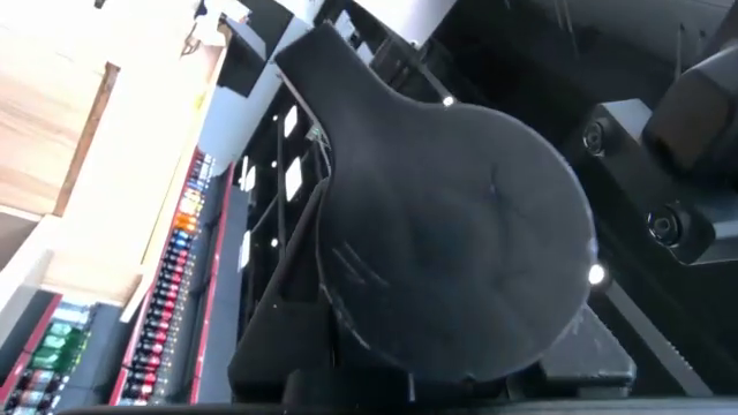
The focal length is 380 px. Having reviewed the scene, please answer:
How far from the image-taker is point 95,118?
58.7 centimetres

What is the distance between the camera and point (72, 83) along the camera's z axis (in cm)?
55.6

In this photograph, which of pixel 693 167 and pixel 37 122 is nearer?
pixel 693 167

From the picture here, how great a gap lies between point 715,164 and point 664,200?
2.2cm

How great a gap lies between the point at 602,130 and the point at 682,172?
0.162ft

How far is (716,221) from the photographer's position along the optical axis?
14.9cm

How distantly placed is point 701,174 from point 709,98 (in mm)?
31

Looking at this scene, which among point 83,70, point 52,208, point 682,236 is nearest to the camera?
point 682,236

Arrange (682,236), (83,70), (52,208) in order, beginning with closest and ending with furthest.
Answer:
(682,236) < (83,70) < (52,208)

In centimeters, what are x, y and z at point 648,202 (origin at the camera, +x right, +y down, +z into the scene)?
(13.1, -0.1, 17.4)

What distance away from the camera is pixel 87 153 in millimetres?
607

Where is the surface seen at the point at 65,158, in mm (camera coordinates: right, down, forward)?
(-502, -75, 621)

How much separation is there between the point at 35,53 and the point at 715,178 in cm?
74.0

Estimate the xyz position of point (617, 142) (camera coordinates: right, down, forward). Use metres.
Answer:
(0.129, -0.032, 0.193)

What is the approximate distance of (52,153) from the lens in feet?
2.009

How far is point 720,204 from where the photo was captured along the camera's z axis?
0.154 metres

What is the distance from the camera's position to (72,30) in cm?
52.7

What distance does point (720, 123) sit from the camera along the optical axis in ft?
0.496

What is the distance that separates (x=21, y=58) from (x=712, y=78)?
2.436ft

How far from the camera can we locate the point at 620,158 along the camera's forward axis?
192mm

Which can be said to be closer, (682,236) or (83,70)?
(682,236)

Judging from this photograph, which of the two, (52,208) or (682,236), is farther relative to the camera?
(52,208)

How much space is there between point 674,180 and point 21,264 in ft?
2.524
